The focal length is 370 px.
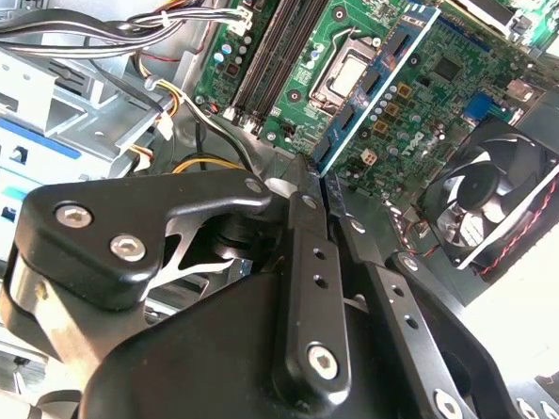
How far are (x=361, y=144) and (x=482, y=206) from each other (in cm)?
12.9

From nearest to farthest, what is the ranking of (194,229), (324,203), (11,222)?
1. (194,229)
2. (324,203)
3. (11,222)

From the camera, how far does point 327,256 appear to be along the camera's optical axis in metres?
0.098

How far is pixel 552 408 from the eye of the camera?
85mm

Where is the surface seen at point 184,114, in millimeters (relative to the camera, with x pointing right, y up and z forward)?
(-89, 90, 351)

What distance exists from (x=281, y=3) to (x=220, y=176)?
8.90 inches

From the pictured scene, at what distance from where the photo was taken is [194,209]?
9.6 cm

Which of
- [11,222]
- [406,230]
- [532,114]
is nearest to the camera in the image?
[11,222]

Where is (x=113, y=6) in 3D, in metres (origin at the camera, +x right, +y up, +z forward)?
(-0.139, 0.170, 0.306)

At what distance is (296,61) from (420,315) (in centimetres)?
27.1

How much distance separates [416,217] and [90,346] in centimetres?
33.3

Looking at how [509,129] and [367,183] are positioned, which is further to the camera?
[367,183]

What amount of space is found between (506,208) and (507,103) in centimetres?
12.5

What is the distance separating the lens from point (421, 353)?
0.077 m

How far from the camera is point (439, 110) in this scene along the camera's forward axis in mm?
334

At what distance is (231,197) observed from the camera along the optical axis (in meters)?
0.107

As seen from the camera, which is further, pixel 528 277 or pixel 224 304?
pixel 528 277

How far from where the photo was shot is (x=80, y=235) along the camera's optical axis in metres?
0.072

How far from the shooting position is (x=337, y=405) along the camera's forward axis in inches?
2.49

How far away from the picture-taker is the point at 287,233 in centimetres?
10.8

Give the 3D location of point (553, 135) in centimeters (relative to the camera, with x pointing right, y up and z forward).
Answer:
(19.5, 5.3, 26.0)

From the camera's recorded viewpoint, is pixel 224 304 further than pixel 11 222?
No
